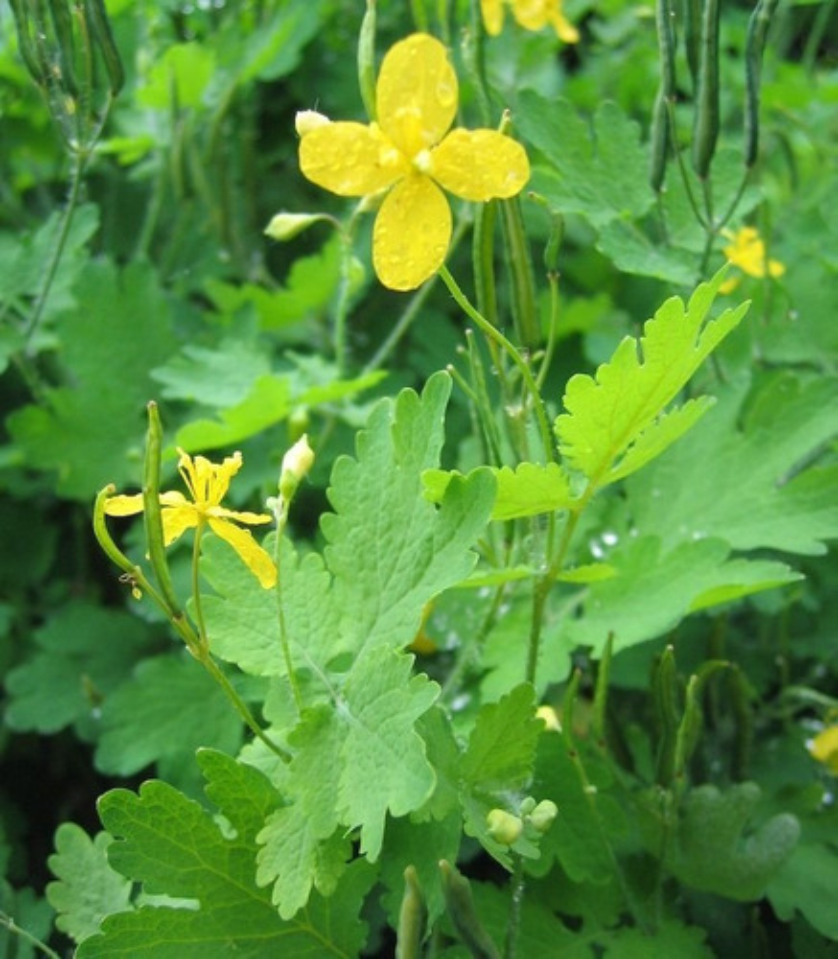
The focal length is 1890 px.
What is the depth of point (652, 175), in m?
0.23
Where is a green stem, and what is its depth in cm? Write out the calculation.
Pixel: (511, 353)
Endpoints: (443, 265), (555, 459)
Span in the image = sqrt((555 - 443)**2 + (459 - 265)**2) = 224 px
True span ~ 2.2 cm
Distance from the camera = focal length * true span / span in the image = 1890 * 2.2 / 224 = 18.6 cm
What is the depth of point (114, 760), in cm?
24.5
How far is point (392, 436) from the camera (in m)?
0.19
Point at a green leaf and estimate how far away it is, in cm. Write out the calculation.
Pixel: (399, 520)
Endpoints: (376, 645), (432, 376)
Span in the image = sqrt((432 - 376)**2 + (645 - 376)**2) = 275 px
True span ~ 2.7 cm
Distance from the camera = focal length * true span / span in the image = 1890 * 2.7 / 275 = 18.6 cm
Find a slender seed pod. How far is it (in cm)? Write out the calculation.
Pixel: (156, 511)
Endpoints: (148, 405), (171, 614)
Span in the image = sqrt((171 - 148)**2 + (614 - 405)**2) = 210 px
True span ~ 1.9 cm
Distance from the camera = focal length * true span / span in the image = 1890 * 1.9 / 210 = 17.1 cm
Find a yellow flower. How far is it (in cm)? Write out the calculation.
Pixel: (413, 162)
Endpoints: (411, 288), (417, 33)
Span in the image = sqrt((417 - 411)**2 + (288 - 33)**2) = 255 px
True span ~ 2.4 cm
Distance from the camera = focal length * true span / span in the image = 1890 * 2.4 / 255 = 17.8 cm
